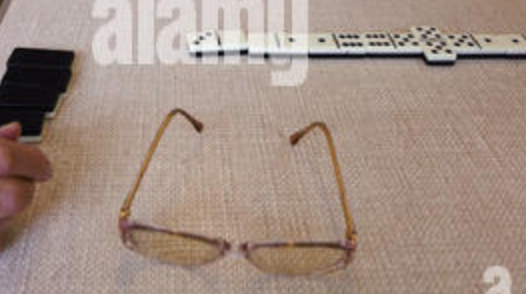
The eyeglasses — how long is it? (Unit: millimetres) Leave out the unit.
135
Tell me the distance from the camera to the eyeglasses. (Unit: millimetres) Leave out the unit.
398
